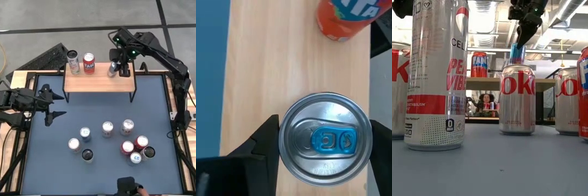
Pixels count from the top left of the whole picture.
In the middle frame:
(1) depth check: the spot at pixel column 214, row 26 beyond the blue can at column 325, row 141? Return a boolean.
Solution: True
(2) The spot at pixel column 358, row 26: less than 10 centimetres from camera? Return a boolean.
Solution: False
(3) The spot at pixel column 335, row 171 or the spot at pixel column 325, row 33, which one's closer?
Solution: The spot at pixel column 335, row 171
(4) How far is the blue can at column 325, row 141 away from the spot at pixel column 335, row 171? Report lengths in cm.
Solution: About 1.6 centimetres
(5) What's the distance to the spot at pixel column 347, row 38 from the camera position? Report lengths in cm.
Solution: About 22.7 centimetres
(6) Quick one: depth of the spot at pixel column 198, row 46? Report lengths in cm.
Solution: About 35.5 centimetres
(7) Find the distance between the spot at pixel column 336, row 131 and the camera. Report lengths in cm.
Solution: About 8.8 centimetres
